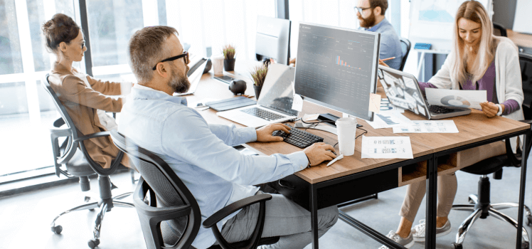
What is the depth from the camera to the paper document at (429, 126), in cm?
192.9
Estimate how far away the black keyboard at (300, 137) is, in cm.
186.9
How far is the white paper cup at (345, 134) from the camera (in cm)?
164.6
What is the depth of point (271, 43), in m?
3.133
